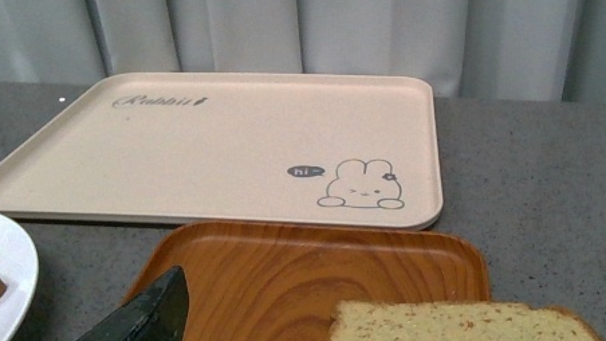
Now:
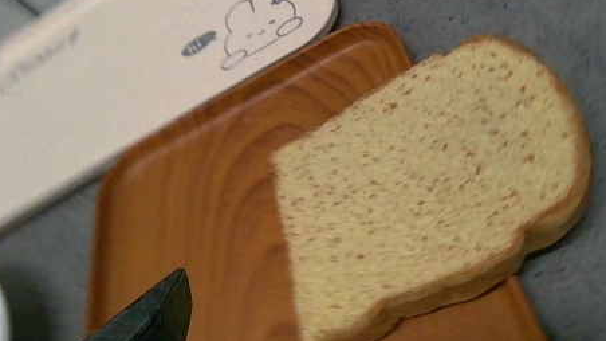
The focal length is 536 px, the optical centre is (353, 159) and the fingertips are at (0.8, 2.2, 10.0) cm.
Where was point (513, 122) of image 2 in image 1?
out of view
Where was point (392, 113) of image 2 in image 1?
[466, 330]
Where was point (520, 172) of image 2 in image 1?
out of view
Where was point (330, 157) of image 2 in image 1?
[395, 336]
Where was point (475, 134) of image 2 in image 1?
out of view
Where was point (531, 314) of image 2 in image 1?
out of view
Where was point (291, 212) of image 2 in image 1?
out of view
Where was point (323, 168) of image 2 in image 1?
out of view
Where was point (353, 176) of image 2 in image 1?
out of view
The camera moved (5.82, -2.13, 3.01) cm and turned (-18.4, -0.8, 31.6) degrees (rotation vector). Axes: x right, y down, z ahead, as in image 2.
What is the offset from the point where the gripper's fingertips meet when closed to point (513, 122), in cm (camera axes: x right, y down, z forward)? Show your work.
Match in image 1: out of view, so can't triangulate
Depth: about 21.8 cm
Right of the camera = (x - centre x) * depth / focal length = (513 - 353) * 21.8 / 536 = 6.5 cm
Down from the camera = (y - centre y) * depth / focal length = (122 - 159) * 21.8 / 536 = -1.5 cm
Offset = (right, down, depth) - fingertips = (6.5, -1.5, 21.8) - (0.8, 2.2, 10.0) = (5.7, -3.7, 11.8) cm
If I closed now, would that point be between the fingertips? no
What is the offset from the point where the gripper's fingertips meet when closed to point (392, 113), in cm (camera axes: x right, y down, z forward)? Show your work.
Match in image 1: (466, 330)
Lens distortion: small
Corrected for the turn = (466, 330) rotated by (18.4, 0.8, -31.6) degrees = (496, 78)
Parallax in x = 496 - 392 = 104 px
Pixels from centre = 496 - 353 = 143 px
Depth = (focal length * move right - pixels from centre * move ahead) / parallax = (536 * 5.82 - 143 * 3.01) / 104 = (3119.52 - 430.43) / 104 = 2689.09 / 104 = 25.9 cm
Right of the camera = (x - centre x) * depth / focal length = (392 - 353) * 25.9 / 536 = 1.9 cm
Down from the camera = (y - centre y) * depth / focal length = (113 - 159) * 25.9 / 536 = -2.2 cm
Offset = (right, down, depth) - fingertips = (1.9, -2.2, 25.9) - (0.8, 2.2, 10.0) = (1.1, -4.4, 15.9) cm
If I closed now, would that point be between the fingertips? no
